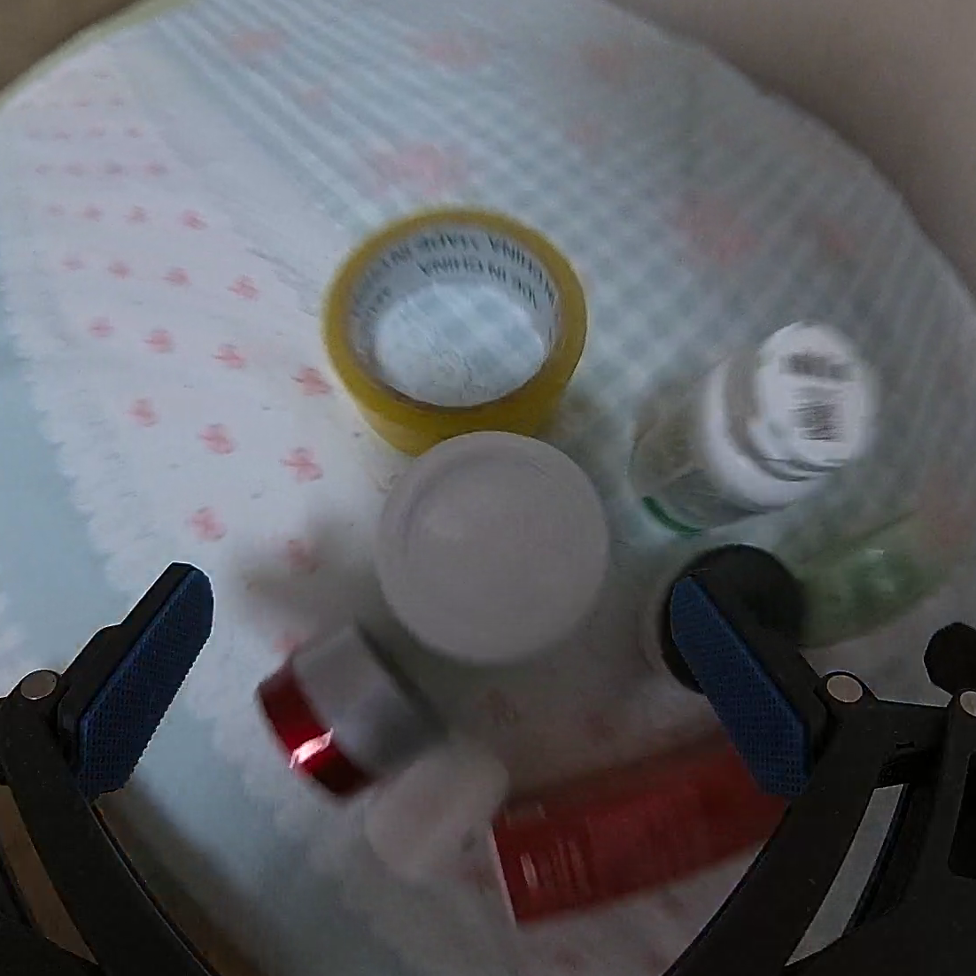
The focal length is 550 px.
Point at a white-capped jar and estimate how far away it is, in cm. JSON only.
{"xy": [786, 412], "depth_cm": 12.2}
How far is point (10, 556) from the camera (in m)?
0.199
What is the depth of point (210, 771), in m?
0.172
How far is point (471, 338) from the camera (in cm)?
23.7
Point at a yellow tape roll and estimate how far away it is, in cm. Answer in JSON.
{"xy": [455, 315], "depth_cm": 24.1}
